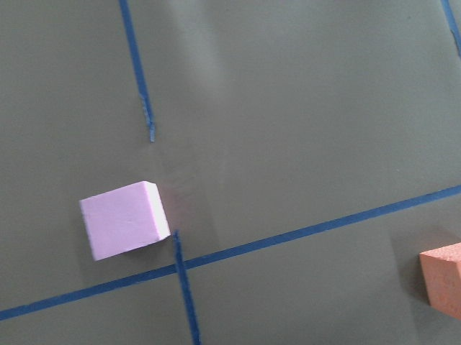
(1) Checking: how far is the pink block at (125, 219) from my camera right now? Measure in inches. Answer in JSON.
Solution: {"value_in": 12.5}
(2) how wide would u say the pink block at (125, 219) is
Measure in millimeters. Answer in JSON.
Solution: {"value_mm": 78}
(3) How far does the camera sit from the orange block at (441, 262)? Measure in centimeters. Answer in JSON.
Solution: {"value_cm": 35.2}
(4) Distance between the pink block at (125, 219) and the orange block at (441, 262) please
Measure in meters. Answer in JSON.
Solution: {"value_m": 0.327}
